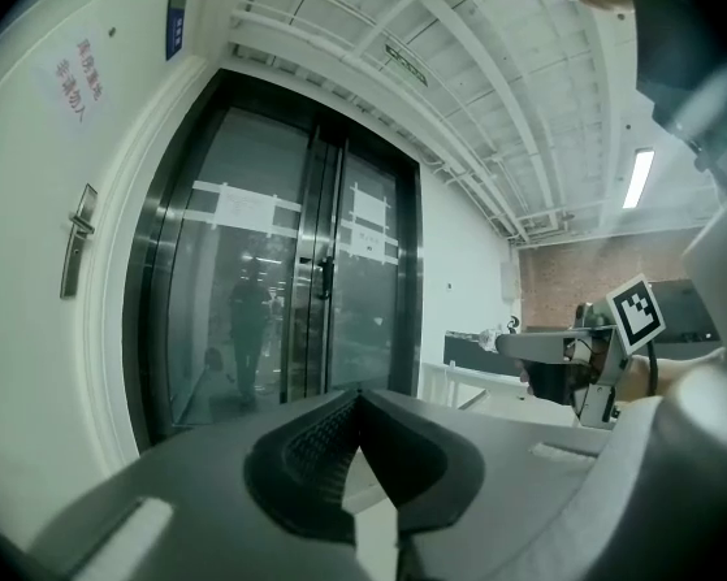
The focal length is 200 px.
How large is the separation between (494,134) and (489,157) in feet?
0.839

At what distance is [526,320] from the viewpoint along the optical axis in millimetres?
2929

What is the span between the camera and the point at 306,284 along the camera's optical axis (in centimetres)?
111.3

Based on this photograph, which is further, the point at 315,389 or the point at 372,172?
the point at 372,172

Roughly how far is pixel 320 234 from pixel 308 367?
0.815 m

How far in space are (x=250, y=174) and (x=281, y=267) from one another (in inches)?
22.89

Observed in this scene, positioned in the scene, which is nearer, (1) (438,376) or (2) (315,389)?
(2) (315,389)

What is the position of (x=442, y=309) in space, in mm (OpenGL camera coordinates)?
(732, -178, -1737)

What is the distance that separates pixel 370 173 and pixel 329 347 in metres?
1.361

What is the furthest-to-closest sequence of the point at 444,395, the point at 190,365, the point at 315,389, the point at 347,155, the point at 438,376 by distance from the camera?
the point at 444,395
the point at 438,376
the point at 347,155
the point at 315,389
the point at 190,365

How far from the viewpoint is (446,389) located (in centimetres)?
163.6

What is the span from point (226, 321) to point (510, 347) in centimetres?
109.6

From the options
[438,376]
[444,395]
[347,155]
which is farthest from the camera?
[444,395]

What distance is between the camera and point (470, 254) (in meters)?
2.141

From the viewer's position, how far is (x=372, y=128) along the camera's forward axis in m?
1.372

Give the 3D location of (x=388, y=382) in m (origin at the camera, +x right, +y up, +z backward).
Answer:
(0.202, -0.742, -1.476)

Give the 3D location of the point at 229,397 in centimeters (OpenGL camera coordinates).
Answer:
(-70.8, -56.5, -83.1)

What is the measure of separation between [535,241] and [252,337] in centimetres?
431.1

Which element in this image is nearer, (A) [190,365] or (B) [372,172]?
(A) [190,365]

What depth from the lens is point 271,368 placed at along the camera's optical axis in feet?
3.203

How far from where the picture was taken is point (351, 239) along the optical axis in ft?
4.348

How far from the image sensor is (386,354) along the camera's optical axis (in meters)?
1.473

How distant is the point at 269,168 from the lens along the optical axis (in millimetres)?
1008
